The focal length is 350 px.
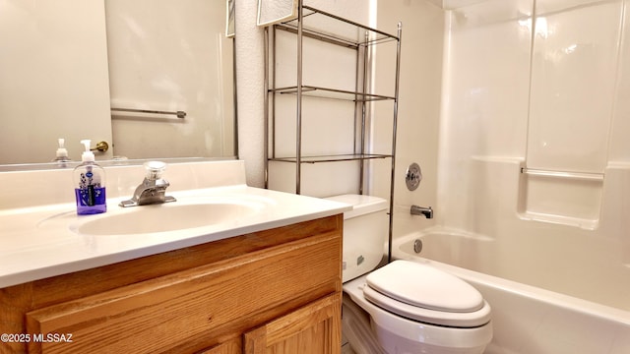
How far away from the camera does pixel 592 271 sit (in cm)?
170

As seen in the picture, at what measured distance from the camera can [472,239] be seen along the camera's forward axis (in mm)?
2076

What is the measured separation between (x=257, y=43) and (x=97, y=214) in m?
0.81

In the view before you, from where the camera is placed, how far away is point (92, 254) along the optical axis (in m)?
0.53

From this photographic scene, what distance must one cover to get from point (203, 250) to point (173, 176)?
0.52 m

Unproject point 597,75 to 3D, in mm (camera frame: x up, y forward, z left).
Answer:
(495, 1705, -1371)

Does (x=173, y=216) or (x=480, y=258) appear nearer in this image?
(x=173, y=216)

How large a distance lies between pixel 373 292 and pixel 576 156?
1.36 meters

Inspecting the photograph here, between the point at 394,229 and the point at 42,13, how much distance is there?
5.43ft

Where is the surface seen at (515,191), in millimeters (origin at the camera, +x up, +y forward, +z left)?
(-79, 1932, -1103)

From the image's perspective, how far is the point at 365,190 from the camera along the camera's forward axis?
5.81ft

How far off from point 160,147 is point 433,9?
5.74 ft

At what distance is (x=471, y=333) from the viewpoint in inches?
40.6

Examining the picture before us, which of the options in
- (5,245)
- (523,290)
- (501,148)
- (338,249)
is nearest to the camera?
(5,245)

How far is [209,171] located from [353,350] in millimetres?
942

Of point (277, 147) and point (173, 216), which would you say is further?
point (277, 147)

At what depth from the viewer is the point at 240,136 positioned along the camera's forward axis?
1336mm

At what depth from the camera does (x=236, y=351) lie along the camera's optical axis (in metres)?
0.72

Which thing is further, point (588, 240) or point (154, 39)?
point (588, 240)

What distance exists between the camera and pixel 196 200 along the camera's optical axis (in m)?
1.05

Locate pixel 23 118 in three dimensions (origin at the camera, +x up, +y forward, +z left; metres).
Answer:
(0.15, 0.91, 0.75)

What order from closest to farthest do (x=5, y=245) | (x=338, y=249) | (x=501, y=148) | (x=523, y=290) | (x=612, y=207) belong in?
1. (x=5, y=245)
2. (x=338, y=249)
3. (x=523, y=290)
4. (x=612, y=207)
5. (x=501, y=148)

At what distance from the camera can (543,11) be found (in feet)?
6.02
